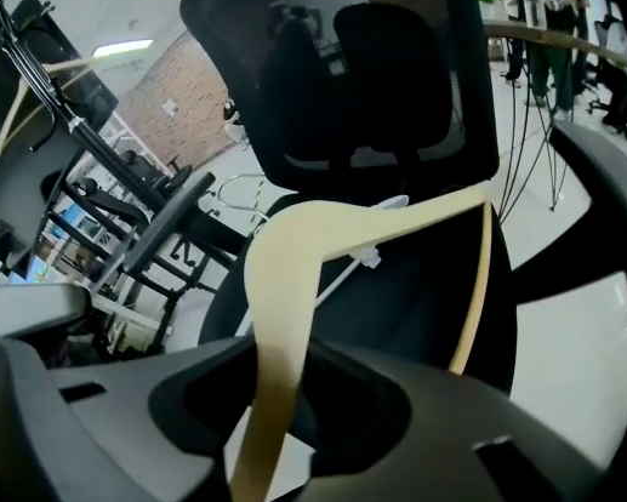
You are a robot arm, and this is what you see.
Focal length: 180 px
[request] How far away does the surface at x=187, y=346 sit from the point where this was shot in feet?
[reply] 3.0 ft or so.
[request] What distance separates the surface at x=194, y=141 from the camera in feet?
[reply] Estimated at 10.0 ft.
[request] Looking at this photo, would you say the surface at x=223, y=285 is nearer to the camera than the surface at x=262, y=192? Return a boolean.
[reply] true
